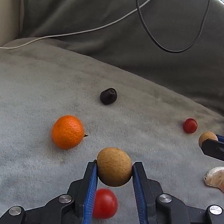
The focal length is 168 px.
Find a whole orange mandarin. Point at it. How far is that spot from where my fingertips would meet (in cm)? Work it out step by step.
Where the fingertips would meet: pixel (115, 167), depth ≈ 13.1 cm
Whole orange mandarin: pixel (67, 131), depth ≈ 16.7 cm
Forward = object depth − fingertip depth = 16.7 − 13.1 = 3.6 cm
Right of the fingertips ≈ -4.9 cm
Down from the fingertips ≈ -2.6 cm
Total distance = √(forward² + right² + down²) = √(3.6² + (-4.9)² + (-2.6)²) = 6.6 cm
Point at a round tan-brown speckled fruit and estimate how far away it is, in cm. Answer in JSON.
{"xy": [114, 166], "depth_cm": 11.1}
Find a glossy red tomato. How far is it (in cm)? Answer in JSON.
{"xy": [105, 203], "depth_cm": 14.9}
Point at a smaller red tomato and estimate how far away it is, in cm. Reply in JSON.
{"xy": [190, 125], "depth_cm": 25.6}
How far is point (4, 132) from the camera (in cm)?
16.5
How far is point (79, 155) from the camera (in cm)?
18.8
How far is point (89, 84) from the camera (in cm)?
24.2
